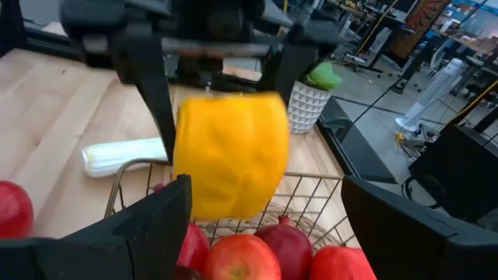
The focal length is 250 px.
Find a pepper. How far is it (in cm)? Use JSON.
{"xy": [229, 152], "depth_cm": 13.0}
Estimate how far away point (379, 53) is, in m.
4.436
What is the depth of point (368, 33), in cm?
436.8
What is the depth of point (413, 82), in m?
4.956
